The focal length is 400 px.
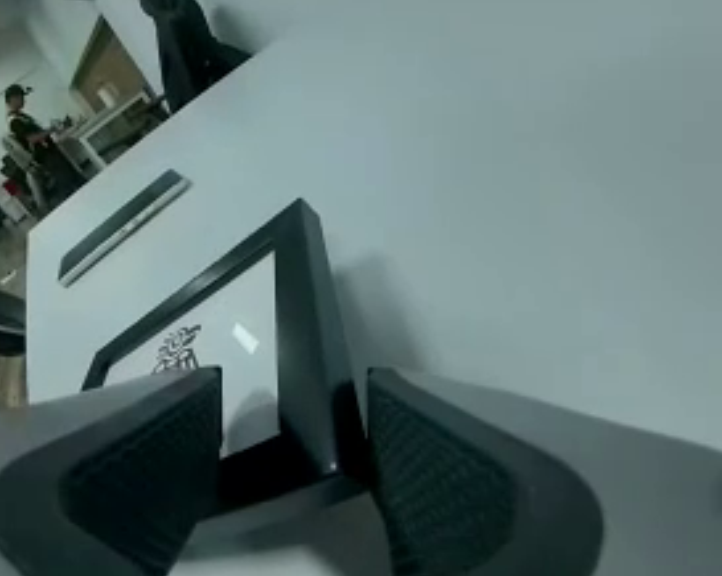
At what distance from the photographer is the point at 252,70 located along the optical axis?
0.724 m

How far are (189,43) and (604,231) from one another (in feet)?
5.708

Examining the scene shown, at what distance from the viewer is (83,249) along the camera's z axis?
0.362m

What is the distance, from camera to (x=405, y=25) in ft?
1.447

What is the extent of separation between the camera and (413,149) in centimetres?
23.0

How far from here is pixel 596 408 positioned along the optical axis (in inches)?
4.15

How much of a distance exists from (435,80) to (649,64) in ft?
0.509

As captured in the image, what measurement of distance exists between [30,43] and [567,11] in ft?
23.272

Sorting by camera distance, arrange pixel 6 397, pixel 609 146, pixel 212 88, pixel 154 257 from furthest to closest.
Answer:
pixel 6 397
pixel 212 88
pixel 154 257
pixel 609 146

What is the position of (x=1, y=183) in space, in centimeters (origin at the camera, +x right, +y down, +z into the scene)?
(-556.9, -131.7, 456.1)

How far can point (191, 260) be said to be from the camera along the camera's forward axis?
0.856 feet

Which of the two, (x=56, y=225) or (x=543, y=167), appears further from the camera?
(x=56, y=225)

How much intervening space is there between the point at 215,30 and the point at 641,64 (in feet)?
7.070

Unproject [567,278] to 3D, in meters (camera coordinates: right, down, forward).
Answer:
(0.070, -0.001, 0.134)

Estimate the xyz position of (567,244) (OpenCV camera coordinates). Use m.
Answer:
(0.076, -0.013, 0.142)

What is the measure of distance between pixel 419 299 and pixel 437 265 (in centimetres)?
1.8

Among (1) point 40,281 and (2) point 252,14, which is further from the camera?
(2) point 252,14

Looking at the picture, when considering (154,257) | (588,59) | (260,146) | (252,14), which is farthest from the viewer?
(252,14)

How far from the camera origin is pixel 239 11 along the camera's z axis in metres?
1.472

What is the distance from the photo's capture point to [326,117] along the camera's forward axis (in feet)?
1.085

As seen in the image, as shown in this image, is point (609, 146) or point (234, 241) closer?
point (609, 146)

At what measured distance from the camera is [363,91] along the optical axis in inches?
13.35
